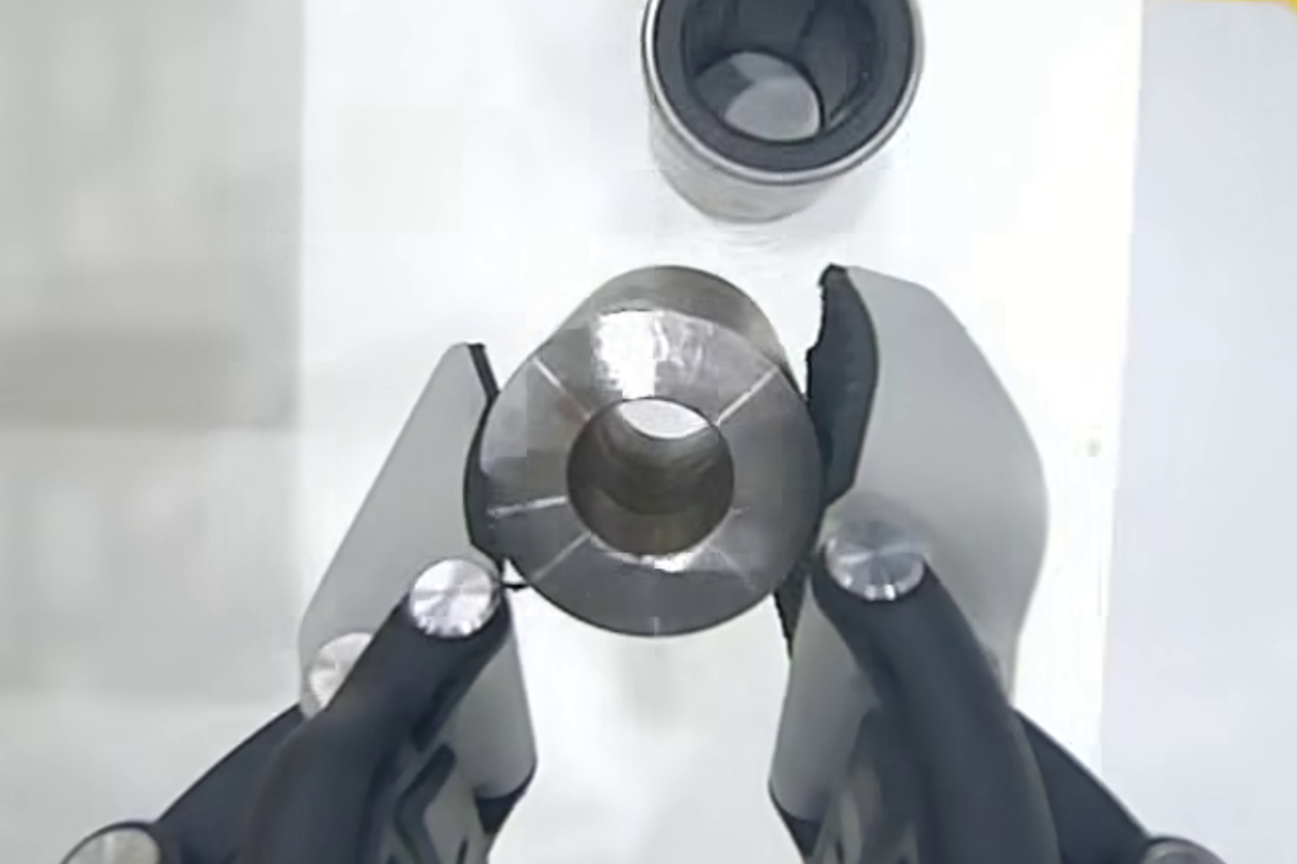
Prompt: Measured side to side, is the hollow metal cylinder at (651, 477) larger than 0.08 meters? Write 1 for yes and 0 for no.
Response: 0

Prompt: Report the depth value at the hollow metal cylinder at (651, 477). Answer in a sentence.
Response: From where the picture was taken, the hollow metal cylinder at (651, 477) is about 4.2 inches away.

